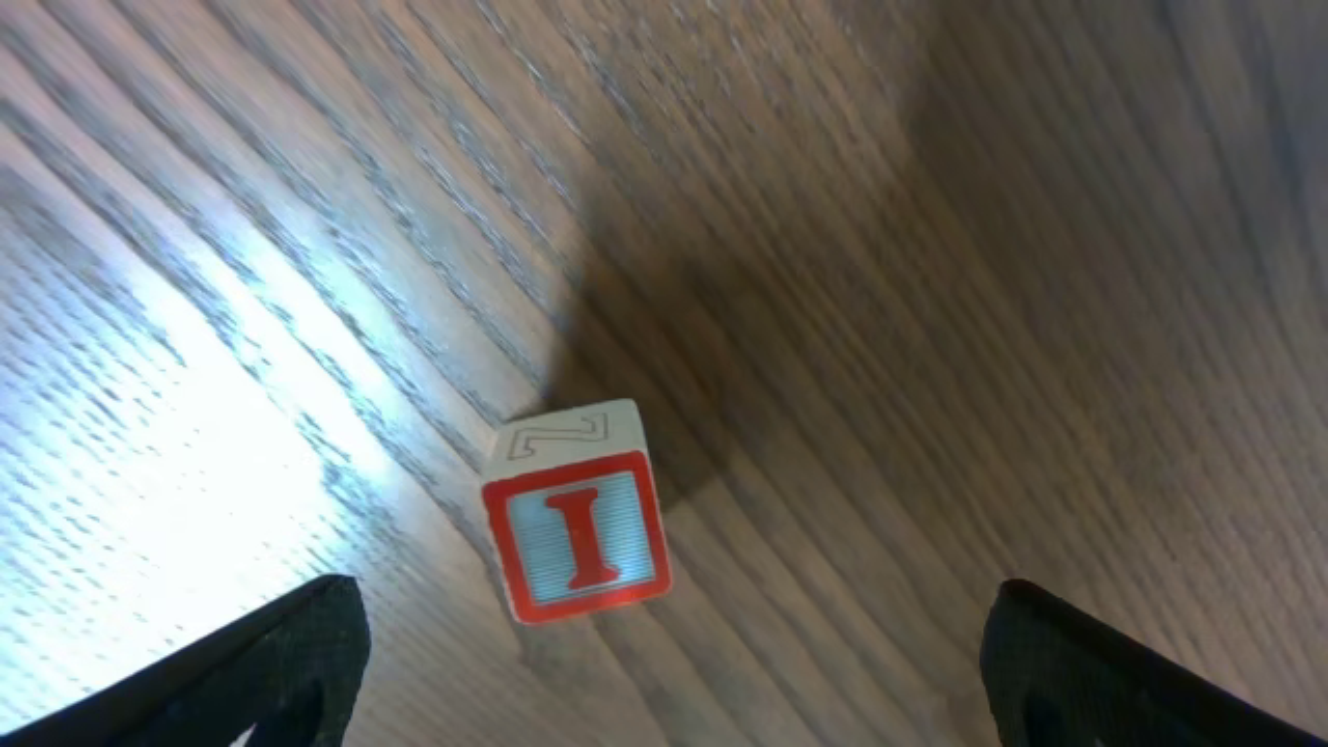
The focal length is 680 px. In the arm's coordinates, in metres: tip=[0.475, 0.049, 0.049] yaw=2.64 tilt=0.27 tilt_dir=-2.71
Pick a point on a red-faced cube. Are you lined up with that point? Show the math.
Red-faced cube: at (569, 484)
Where the gripper would land: (639, 524)
Gap right in the picture ≈ -0.012 m
Gap up in the picture ≈ 0.008 m
Picture right, in the arm's axes = (cos(yaw), sin(yaw)) = (cos(2.64), sin(2.64)) = (-0.877, 0.481)
Picture up, in the arm's axes = (-sin(yaw), cos(yaw)) = (-0.481, -0.877)
Move = gap right × picture right + gap up × picture up = -0.012 × (-0.877, 0.481) + 0.008 × (-0.481, -0.877) = (0.007, -0.013) m
Target = tip + move = (0.475, 0.049) + (0.007, -0.013) = (0.482, 0.036) m
Distance to move = √(0.007² + (-0.013)²) = 0.015 m
Lined up (within 0.02 m)? 0.015 < 0.02, so yes
